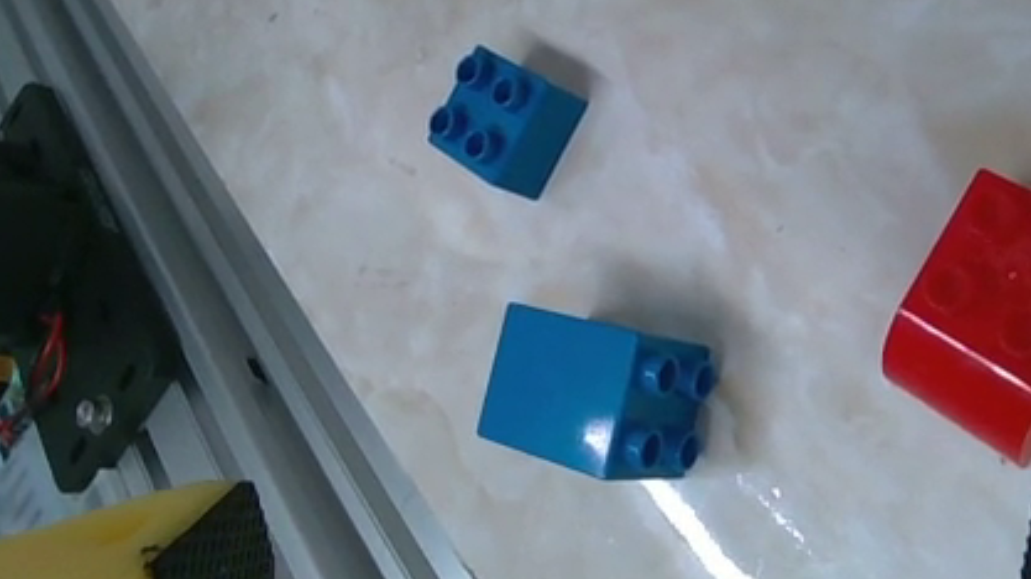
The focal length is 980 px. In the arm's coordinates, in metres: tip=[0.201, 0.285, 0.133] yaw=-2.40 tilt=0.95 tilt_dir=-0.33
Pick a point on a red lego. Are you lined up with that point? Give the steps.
Red lego: at (1014, 310)
Where the gripper would land, going straight down: (993, 522)
Offset right in the picture ≈ 0.014 m
Offset up in the picture ≈ 0.037 m
Picture right, in the arm's axes = (cos(yaw), sin(yaw)) = (cos(-2.40), sin(-2.40)) = (-0.737, -0.675)
Picture up, in the arm's axes = (-sin(yaw), cos(yaw)) = (0.675, -0.737)
Move = offset right × picture right + offset up × picture up = 0.014 × (-0.737, -0.675) + 0.037 × (0.675, -0.737) = (0.015, -0.037) m
Goal = tip + move = (0.201, 0.285) + (0.015, -0.037) = (0.216, 0.248) m
Distance to move = √(0.015² + (-0.037)²) = 0.040 m
Lined up (within 0.02 m)? 0.040 ≥ 0.02, so no
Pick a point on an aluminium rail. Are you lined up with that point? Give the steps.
Aluminium rail: at (223, 256)
Where the gripper would land, going straight down: (993, 522)
Offset right in the picture ≈ -0.269 m
Offset up in the picture ≈ 0.093 m
Picture right, in the arm's axes = (cos(yaw), sin(yaw)) = (cos(-2.40), sin(-2.40)) = (-0.737, -0.675)
Picture up, in the arm's axes = (-sin(yaw), cos(yaw)) = (0.675, -0.737)
Move = offset right × picture right + offset up × picture up = -0.269 × (-0.737, -0.675) + 0.093 × (0.675, -0.737) = (0.261, 0.113) m
Goal = tip + move = (0.201, 0.285) + (0.261, 0.113) = (0.462, 0.398) m
Distance to move = √(0.261² + 0.113²) = 0.284 m
Lined up (within 0.02 m)? 0.284 ≥ 0.02, so no
